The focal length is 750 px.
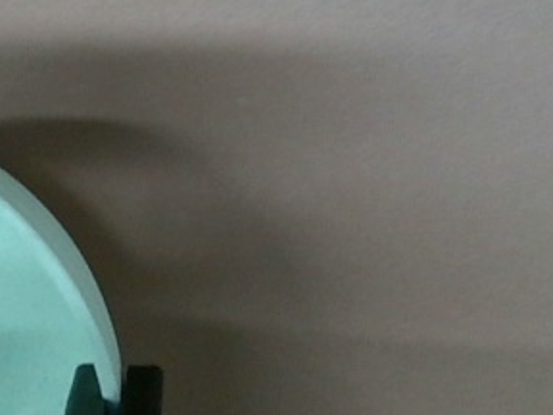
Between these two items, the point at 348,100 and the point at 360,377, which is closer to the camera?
the point at 348,100

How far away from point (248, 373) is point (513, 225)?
7.5cm

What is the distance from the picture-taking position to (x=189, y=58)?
175mm

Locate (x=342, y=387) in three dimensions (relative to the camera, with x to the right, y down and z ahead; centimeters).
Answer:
(1.6, 4.6, 20.0)

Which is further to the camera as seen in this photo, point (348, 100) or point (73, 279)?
point (348, 100)

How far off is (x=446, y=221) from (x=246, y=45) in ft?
0.21

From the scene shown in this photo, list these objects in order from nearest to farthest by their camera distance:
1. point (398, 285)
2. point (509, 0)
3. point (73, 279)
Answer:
point (73, 279) → point (509, 0) → point (398, 285)

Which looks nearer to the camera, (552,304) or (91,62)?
(91,62)

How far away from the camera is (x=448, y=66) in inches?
6.95

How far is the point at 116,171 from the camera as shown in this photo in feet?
0.60

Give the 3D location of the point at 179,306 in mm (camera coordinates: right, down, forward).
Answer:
(-25, 25, 193)

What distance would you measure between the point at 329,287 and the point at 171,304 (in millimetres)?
40

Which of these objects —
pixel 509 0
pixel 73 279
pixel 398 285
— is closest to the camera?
pixel 73 279

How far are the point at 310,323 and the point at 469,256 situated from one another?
0.139 feet

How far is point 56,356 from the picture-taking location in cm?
18.5

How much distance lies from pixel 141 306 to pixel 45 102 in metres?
0.06

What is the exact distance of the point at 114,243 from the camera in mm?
188

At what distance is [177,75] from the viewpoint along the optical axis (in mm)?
176

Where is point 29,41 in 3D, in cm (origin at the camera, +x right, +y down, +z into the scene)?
(-6.0, -4.0, 17.2)

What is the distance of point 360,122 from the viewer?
0.18 meters

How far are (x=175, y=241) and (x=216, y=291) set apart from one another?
17 mm

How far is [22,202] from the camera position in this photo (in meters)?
0.15

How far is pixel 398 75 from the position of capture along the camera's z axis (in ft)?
0.58
